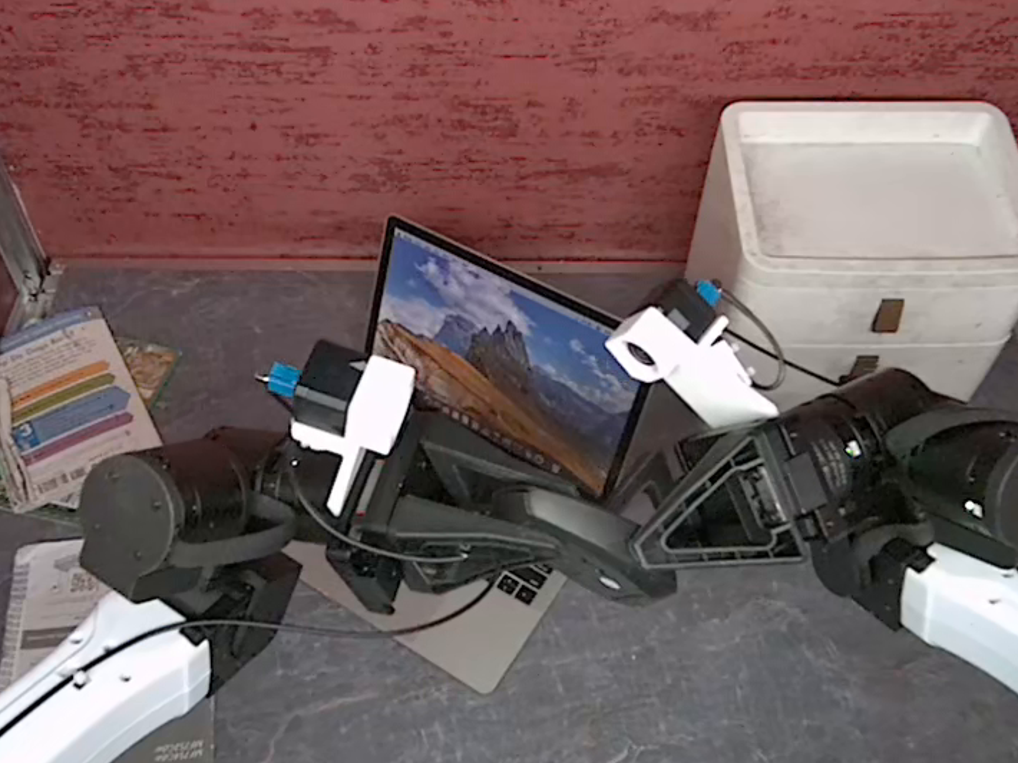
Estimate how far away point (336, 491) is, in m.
0.487
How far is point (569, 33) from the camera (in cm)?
102.4
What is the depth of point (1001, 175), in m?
0.973
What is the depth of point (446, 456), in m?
0.505
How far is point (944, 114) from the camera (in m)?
0.993
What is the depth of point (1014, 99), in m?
1.093
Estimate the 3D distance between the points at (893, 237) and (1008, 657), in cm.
49.6
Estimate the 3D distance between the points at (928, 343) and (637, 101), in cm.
38.1
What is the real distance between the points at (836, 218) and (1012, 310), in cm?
17.5
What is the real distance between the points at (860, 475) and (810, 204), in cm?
48.2
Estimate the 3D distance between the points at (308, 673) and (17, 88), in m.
0.674
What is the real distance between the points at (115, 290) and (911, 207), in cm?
86.4
